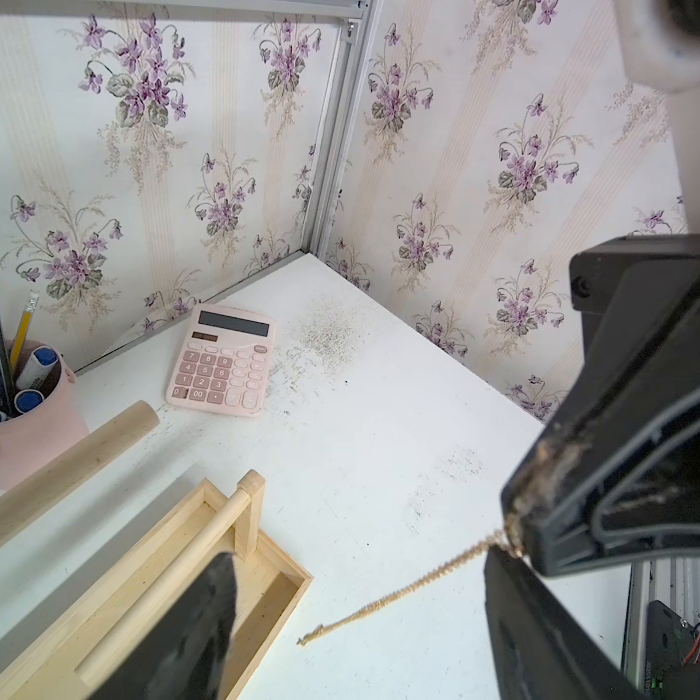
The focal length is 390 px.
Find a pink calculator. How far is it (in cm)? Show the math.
Location: (220, 370)
Edges: (211, 411), (233, 308)
Apparent span = sqrt((233 - 211)**2 + (411 - 308)**2) = 105 px
Actual span ~ 14.7 cm
Depth = focal length * actual span / apparent span = 390 * 14.7 / 105 = 54.6 cm
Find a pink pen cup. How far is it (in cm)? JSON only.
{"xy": [10, 448], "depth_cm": 34.5}
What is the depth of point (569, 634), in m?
0.07
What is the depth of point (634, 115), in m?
0.48
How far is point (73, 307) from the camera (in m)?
0.47
